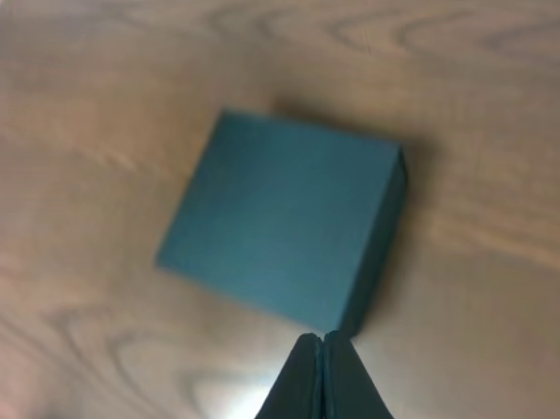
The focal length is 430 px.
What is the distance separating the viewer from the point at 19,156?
70.7cm

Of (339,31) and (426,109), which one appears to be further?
(339,31)

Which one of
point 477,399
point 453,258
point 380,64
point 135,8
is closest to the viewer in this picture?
point 477,399

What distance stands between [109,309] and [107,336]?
3.2 centimetres

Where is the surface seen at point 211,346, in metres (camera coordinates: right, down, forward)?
(-0.074, 0.151, 0.481)

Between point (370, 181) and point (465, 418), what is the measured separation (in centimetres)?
22.7

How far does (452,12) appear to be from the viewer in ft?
1.655

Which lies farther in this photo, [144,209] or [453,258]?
[144,209]

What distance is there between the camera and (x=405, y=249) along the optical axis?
17.11 inches

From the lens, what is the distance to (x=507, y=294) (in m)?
0.385

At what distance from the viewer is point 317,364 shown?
0.077 meters

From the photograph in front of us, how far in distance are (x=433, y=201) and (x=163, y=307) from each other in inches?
13.08

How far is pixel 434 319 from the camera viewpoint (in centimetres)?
40.3

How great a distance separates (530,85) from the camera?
17.33 inches

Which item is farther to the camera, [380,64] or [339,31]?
[339,31]

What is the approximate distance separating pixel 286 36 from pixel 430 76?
0.690ft

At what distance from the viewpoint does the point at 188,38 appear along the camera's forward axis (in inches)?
25.78

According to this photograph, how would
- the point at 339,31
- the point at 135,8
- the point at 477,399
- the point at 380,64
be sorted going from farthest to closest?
the point at 135,8, the point at 339,31, the point at 380,64, the point at 477,399

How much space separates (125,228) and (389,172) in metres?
0.365

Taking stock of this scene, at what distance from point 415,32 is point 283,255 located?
13.00 inches

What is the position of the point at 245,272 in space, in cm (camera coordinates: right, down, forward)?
(-3.1, 5.8, 40.1)

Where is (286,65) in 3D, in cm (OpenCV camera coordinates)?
(1.0, -19.2, 57.0)

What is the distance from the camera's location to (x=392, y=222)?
42.7 cm
